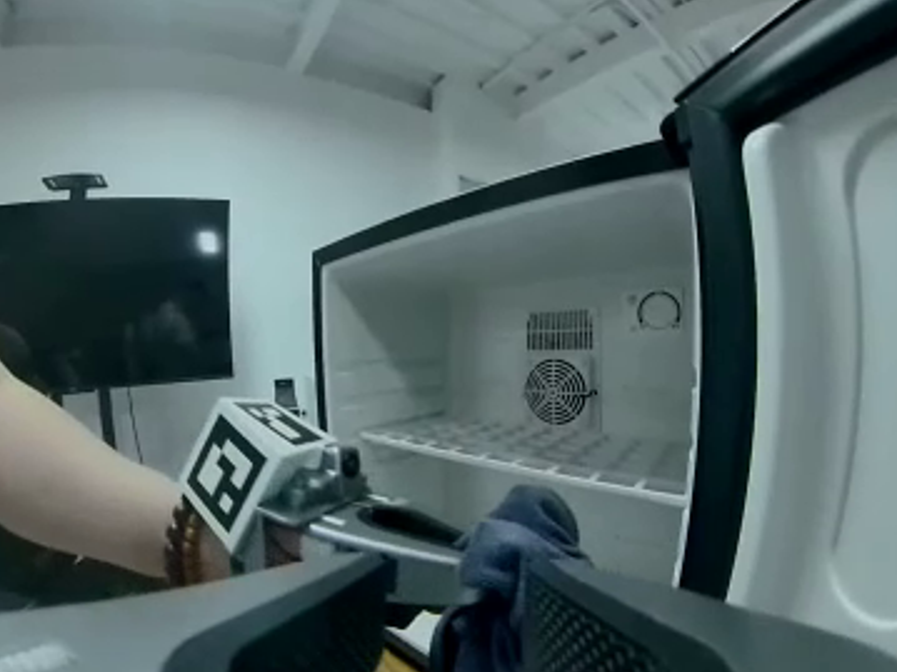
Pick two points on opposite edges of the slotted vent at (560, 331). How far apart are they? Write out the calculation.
Real size ≈ 8.2 cm
Opposite edges: (528, 331), (593, 331)
Apparent size = 593 - 528 = 65 px
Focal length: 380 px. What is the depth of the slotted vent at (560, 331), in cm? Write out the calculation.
Distance = focal length × real size / apparent size = 380 × 8.2 / 65 = 47.9 cm
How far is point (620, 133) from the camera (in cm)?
279.7
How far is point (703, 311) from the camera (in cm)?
14.1
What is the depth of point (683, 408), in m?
0.361
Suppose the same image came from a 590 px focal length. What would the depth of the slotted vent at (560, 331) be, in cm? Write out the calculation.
Distance = focal length × real size / apparent size = 590 × 8.2 / 65 = 74.4 cm
